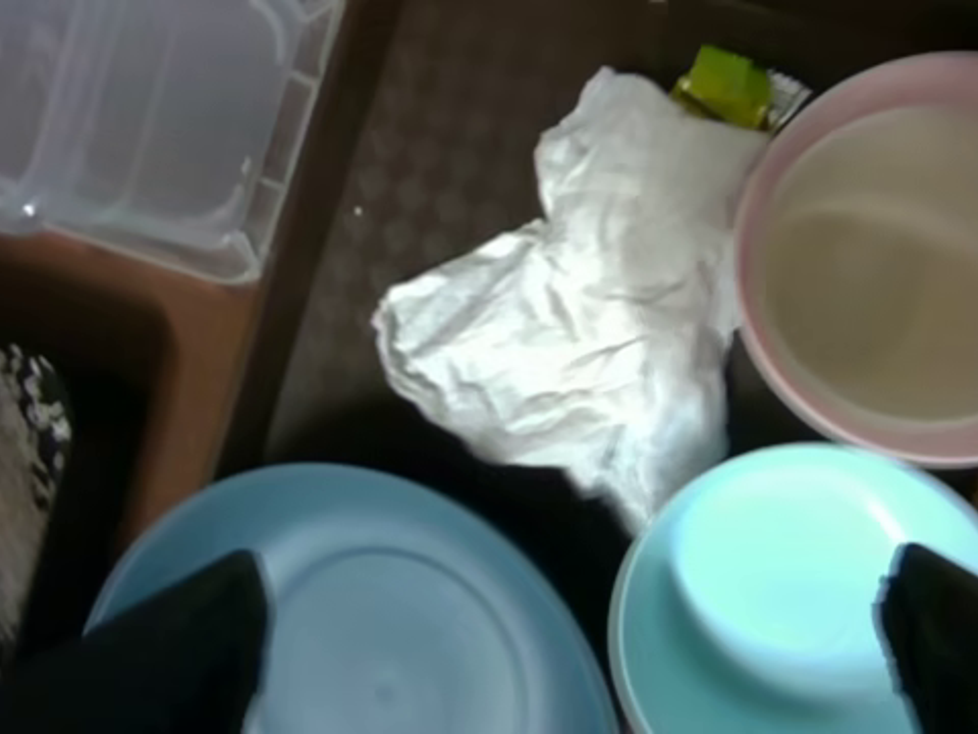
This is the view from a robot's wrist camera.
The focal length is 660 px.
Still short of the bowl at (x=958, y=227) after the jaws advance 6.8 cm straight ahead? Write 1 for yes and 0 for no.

1

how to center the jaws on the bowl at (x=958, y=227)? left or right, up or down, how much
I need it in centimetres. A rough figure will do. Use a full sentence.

Relative to where the gripper currently aims, the bowl at (x=958, y=227) lies 13 cm right and 2 cm up.

